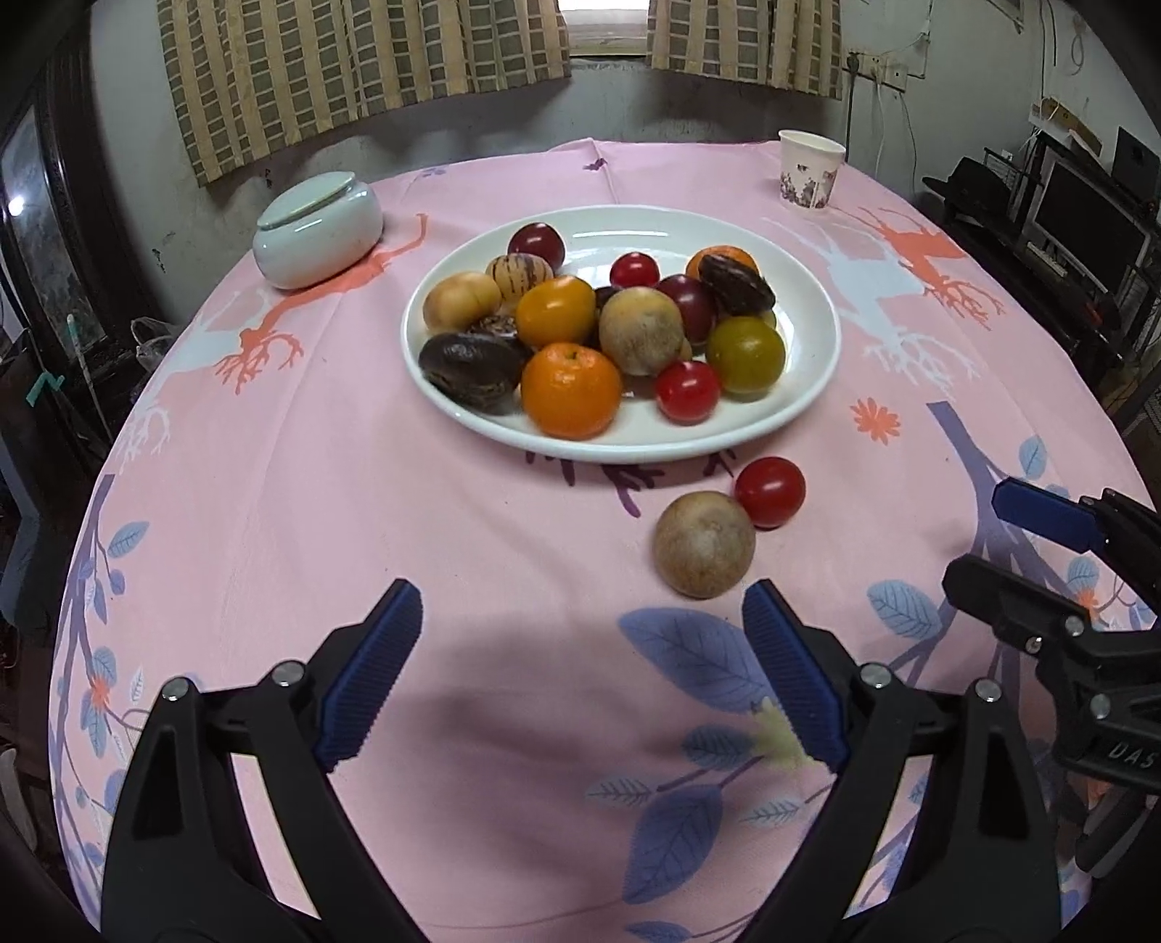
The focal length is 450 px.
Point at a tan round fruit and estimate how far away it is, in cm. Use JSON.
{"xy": [703, 543], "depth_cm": 15.3}
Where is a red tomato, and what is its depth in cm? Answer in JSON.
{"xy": [770, 490], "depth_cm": 16.8}
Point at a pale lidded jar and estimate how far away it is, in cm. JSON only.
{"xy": [317, 228], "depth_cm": 30.6}
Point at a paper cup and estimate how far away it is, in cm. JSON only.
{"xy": [810, 167], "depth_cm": 32.9}
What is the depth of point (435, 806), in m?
0.120
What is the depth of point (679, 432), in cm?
20.4
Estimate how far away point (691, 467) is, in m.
0.201
